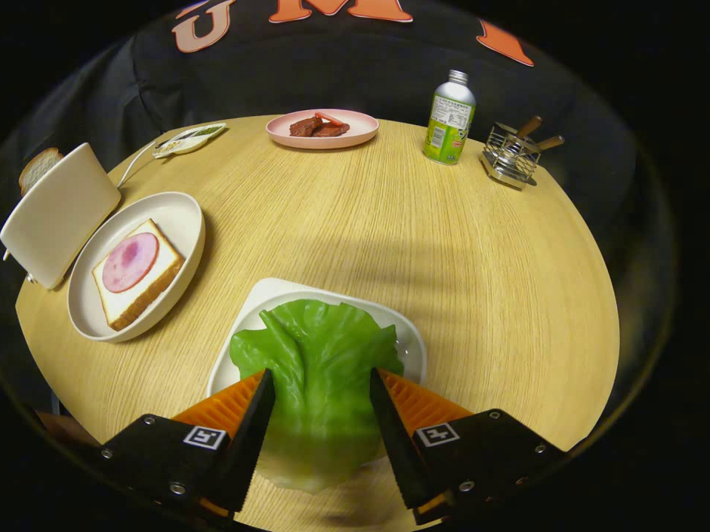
Which is at a greater distance from the camera, the spot at pixel (461, 327) or the spot at pixel (339, 389)? Answer in a sentence. I'd go with the spot at pixel (461, 327).
Estimate how far from the lens the spot at pixel (234, 323) is. A rough figure will do. Answer in a sentence. The spot at pixel (234, 323) sits about 16 centimetres away.
Is the spot at pixel (367, 343) more in the foreground than the spot at pixel (491, 148)? Yes.
From the spot at pixel (461, 327), how far is the spot at pixel (234, 323)? A rough figure will do. Tell me briefly. Somewhere around 18 centimetres.
What is the true 3D distance from the spot at pixel (441, 330) to the spot at pixel (159, 408)? A rough figure will do. Tell me briefly. approx 24 centimetres
